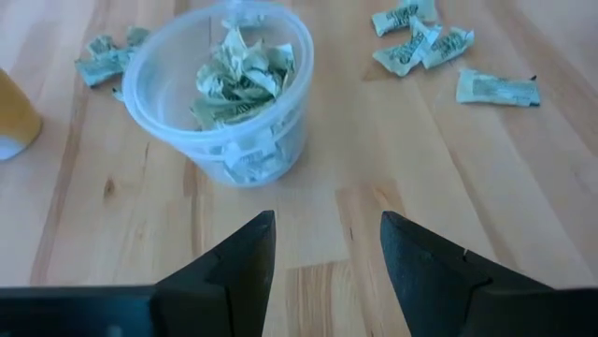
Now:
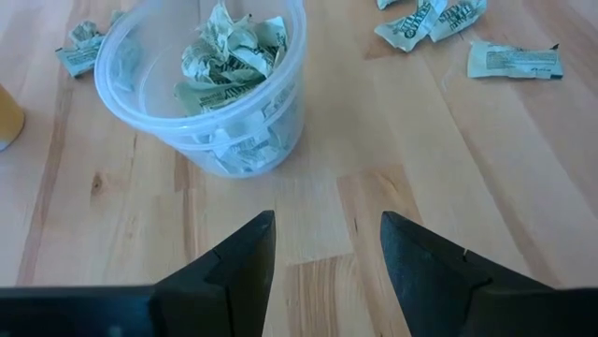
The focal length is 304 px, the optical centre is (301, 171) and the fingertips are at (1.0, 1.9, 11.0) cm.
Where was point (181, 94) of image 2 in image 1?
[197, 108]
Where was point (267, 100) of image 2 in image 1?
[277, 118]
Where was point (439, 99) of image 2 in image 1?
[430, 121]
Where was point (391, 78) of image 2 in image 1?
[386, 99]
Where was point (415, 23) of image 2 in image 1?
[409, 51]
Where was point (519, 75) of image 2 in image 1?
[502, 101]
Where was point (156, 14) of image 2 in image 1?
[176, 34]
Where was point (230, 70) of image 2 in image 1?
[241, 88]
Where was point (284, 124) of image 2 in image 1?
[289, 140]
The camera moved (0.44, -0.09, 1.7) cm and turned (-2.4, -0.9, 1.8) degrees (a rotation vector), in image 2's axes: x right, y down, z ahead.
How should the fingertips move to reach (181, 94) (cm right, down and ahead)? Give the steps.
Match in image 1: (197, 108)
Lens distortion: small
Without the rotation = (197, 108) rotated by (2.4, 0.9, -1.8) degrees = (199, 98)
Shift in x = 199 - 181 = 18 px
Pixels from centre = 199 - 301 = -102 px
Depth = (focal length * move right - pixels from centre * move ahead) / shift = (304 * 0.44 - (-102) * 1.7) / 18 = (133.76 - (-173.4)) / 18 = 307.16 / 18 = 17.1 cm
Right of the camera = (x - centre x) * depth / focal length = (181 - 301) * 17.1 / 304 = -6.8 cm
Down from the camera = (y - centre y) * depth / focal length = (94 - 171) * 17.1 / 304 = -4.3 cm
From the fingertips = (right, down, depth) - fingertips = (-6.8, -4.3, 17.1) - (1.0, 1.9, 11.0) = (-7.8, -6.2, 6.1) cm
Would closing now pinch that exact spot? no
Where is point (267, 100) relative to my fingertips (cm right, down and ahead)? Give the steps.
Match in image 1: (277, 118)
Lens distortion: small
Without the rotation = (277, 118) rotated by (2.4, 0.9, -1.8) degrees = (280, 106)
Shift in x = 280 - 267 = 13 px
Pixels from centre = 280 - 301 = -21 px
Depth = (focal length * move right - pixels from centre * move ahead) / shift = (304 * 0.44 - (-21) * 1.7) / 13 = (133.76 - (-35.7)) / 13 = 169.46 / 13 = 13.0 cm
Right of the camera = (x - centre x) * depth / focal length = (267 - 301) * 13.0 / 304 = -1.5 cm
Down from the camera = (y - centre y) * depth / focal length = (100 - 171) * 13.0 / 304 = -3.0 cm
From the fingertips = (right, down, depth) - fingertips = (-1.5, -3.0, 13.0) - (1.0, 1.9, 11.0) = (-2.5, -4.9, 2.0) cm
Would closing now pinch that exact spot? no
